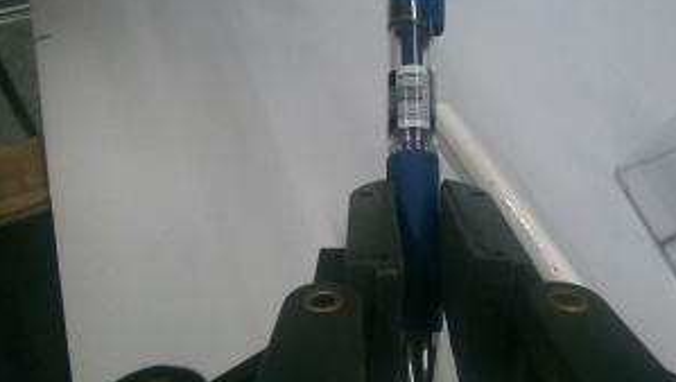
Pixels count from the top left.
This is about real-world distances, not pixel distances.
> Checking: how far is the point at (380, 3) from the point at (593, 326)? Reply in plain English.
~255 mm
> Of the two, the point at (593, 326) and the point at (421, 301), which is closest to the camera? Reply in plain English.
the point at (593, 326)
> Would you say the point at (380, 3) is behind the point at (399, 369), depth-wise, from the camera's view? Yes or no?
Yes
